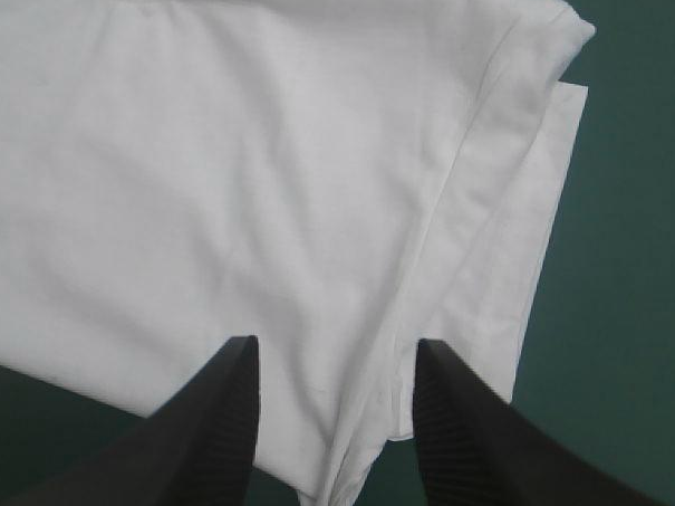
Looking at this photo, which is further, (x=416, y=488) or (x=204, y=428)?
(x=416, y=488)

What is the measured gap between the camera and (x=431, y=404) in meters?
0.10

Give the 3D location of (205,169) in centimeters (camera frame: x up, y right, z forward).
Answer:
(4.8, -7.5, 31.3)

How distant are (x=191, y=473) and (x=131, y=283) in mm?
253

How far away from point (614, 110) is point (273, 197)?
19.3cm

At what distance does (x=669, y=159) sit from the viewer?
11.72 inches

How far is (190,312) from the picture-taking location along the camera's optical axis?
30.2cm

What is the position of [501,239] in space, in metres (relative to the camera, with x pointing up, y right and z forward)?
(0.007, 0.088, 0.299)

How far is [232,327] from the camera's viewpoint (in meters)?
0.30

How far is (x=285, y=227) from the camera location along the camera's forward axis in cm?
30.7

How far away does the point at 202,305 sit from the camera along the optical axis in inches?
11.92

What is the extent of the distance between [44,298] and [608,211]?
1.022 feet

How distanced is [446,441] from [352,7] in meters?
0.29

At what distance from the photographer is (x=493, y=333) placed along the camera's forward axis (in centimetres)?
29.4

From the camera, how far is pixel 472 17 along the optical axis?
0.32 meters

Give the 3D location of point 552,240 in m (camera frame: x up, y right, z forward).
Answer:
(0.007, 0.115, 0.298)

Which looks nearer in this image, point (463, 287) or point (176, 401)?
point (176, 401)

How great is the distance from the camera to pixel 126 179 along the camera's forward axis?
1.028ft

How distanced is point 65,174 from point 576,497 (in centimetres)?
31.9

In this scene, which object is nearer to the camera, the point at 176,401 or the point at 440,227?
the point at 176,401

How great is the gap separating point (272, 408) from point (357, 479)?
55 mm
